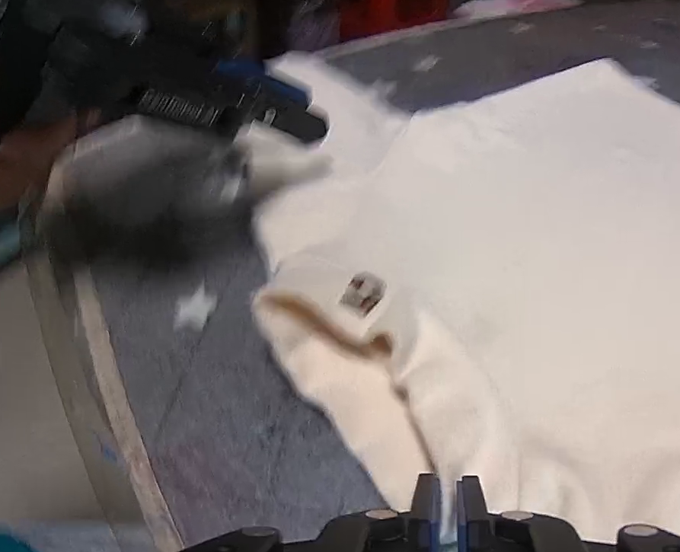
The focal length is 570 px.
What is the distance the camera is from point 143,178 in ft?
1.129

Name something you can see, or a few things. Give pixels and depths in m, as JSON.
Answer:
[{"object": "cream garment", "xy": [598, 252], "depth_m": 0.246}]

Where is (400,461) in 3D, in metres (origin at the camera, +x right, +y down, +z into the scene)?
(0.019, 0.062, 0.181)

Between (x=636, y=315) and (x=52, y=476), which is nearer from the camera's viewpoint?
(x=636, y=315)

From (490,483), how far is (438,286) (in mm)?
100

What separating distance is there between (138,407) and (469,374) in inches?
5.22

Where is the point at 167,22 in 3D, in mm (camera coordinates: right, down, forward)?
(-89, -126, 252)

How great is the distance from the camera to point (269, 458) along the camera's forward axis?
0.637ft

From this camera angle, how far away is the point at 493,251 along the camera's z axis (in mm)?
248

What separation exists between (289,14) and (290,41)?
8.9 cm

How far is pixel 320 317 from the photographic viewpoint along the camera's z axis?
213mm

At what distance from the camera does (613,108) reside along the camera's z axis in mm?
350

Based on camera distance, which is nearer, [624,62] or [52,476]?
[624,62]

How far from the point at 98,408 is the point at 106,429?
1.2cm

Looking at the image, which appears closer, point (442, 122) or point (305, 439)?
point (305, 439)

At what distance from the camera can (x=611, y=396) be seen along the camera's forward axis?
0.187 m

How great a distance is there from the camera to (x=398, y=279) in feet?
0.783

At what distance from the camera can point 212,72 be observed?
0.680 ft
